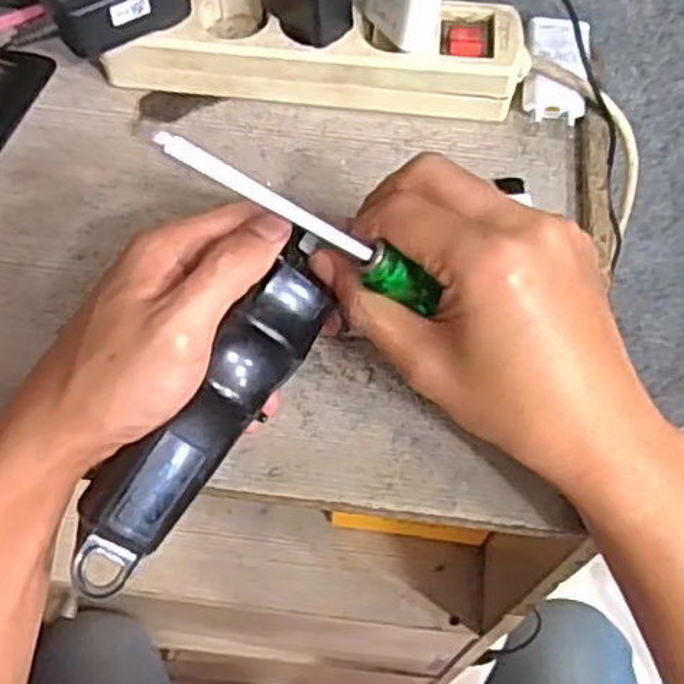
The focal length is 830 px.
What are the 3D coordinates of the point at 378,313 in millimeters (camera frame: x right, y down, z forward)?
(14, -11, 324)

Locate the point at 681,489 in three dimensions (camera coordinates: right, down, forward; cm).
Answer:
(12.7, 5.5, 31.0)

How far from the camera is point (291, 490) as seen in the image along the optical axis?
14.51 inches

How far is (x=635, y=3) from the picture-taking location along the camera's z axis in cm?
47.1

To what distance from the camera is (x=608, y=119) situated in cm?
45.9

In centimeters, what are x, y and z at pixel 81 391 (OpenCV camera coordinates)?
(-9.9, 1.8, 31.9)

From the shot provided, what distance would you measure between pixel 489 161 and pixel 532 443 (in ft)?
0.671

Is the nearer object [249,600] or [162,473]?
[162,473]

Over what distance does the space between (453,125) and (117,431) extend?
0.261 meters

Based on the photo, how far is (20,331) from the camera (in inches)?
15.95

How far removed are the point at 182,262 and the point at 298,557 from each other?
0.351 m

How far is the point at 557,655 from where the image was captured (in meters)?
0.714

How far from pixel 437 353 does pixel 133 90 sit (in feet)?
0.868

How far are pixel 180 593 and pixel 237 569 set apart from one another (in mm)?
45

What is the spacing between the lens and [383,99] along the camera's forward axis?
18.17 inches

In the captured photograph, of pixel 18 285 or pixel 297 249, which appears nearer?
pixel 297 249

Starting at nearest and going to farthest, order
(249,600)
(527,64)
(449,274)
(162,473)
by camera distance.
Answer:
(449,274), (162,473), (527,64), (249,600)

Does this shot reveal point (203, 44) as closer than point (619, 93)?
Yes

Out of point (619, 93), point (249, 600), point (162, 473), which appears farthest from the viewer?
point (249, 600)

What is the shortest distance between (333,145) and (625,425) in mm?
234

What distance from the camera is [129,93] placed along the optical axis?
1.544ft

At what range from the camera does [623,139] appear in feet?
1.537

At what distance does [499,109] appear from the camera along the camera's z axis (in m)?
0.454
